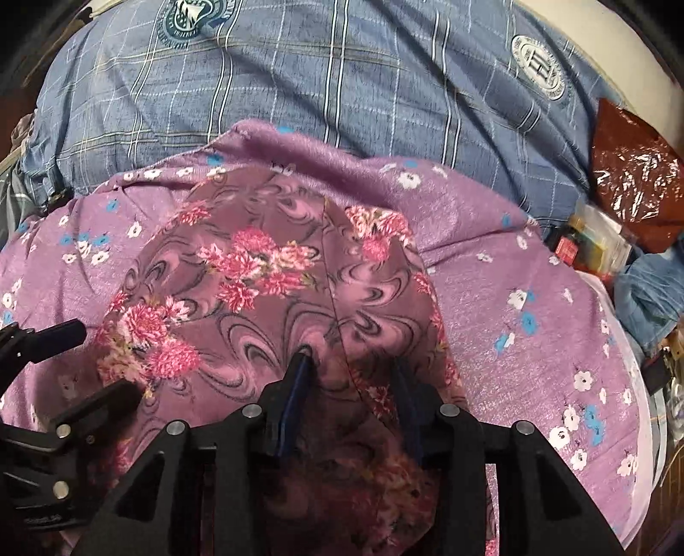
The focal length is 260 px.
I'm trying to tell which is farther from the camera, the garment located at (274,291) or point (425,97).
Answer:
Point (425,97).
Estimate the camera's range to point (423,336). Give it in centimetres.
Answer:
Approx. 13.0cm.
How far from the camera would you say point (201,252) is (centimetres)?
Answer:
Approx. 13.6cm.
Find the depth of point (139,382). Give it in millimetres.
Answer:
Approx. 90mm.
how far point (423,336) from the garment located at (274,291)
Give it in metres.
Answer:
Approx. 0.080m.
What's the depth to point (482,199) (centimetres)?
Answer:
Approx. 25.9cm.
